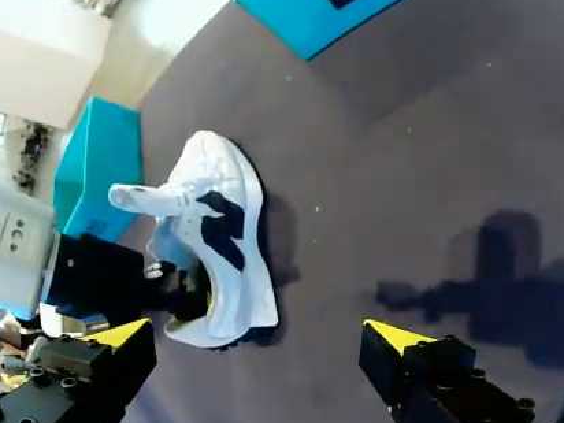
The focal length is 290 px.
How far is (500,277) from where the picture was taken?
7.81 inches

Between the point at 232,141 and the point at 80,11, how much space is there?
262.83 inches

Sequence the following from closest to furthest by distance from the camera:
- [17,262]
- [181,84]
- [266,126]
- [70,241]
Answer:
[17,262] < [70,241] < [266,126] < [181,84]

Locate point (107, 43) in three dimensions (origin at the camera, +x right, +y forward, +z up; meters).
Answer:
(-3.401, 4.266, 3.443)

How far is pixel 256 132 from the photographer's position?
1.288ft

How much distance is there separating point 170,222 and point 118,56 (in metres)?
4.813

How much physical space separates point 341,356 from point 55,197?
89.1cm

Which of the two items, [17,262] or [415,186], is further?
[415,186]

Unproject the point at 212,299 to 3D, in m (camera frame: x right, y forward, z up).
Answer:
(-0.069, 0.276, -0.089)

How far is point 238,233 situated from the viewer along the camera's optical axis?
329 mm

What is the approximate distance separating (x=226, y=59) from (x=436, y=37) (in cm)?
36.0

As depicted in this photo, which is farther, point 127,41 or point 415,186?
point 127,41

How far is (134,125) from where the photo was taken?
630 mm

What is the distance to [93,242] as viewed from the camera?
0.195 m

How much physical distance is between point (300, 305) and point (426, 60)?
0.314m

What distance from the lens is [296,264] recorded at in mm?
324

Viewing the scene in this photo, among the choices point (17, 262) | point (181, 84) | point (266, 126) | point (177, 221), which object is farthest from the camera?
point (181, 84)

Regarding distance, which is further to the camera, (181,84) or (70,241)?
(181,84)

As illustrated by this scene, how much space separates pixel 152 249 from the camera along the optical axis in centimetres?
30.5

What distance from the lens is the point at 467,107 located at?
0.234m

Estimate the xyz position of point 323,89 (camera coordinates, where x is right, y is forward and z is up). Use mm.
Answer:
(54, 338, 153)

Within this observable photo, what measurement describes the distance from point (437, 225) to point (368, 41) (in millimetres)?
237

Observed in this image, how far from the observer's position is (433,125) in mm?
255
